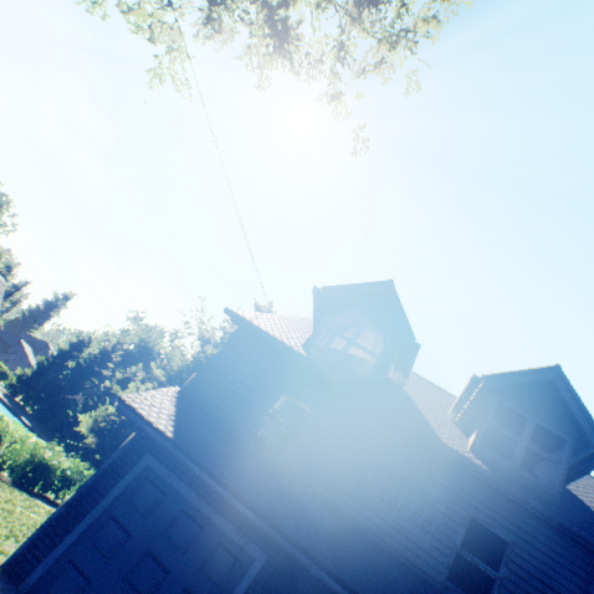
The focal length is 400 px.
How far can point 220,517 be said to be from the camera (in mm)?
8436

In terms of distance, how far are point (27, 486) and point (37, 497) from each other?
2.31 ft

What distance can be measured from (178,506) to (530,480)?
7837mm

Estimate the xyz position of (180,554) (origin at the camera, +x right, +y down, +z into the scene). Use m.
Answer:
(-2.23, 5.13, 8.12)

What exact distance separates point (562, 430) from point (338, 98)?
420 inches

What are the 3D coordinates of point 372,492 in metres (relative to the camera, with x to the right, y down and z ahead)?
(1.69, 4.29, 8.52)

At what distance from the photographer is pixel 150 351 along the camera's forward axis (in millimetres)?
81078

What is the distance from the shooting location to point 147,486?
8.98 m

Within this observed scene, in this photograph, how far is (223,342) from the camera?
1761 inches

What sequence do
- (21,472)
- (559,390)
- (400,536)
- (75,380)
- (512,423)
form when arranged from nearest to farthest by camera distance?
(400,536) < (559,390) < (512,423) < (21,472) < (75,380)

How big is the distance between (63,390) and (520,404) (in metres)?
56.9

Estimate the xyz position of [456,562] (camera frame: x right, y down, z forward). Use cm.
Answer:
(559, 923, 1323)

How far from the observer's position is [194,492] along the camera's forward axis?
8775 mm

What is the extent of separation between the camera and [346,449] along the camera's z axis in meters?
9.14

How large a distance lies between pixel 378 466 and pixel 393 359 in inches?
162

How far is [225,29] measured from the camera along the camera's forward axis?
1783 centimetres

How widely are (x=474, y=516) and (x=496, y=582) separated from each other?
115 cm

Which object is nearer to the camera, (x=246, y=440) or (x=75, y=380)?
(x=246, y=440)

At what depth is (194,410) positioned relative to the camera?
9.71 m

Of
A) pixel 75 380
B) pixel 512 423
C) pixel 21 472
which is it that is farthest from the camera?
pixel 75 380

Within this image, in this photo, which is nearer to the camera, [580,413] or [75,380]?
[580,413]

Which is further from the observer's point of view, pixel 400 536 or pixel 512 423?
pixel 512 423

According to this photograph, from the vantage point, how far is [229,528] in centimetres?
830
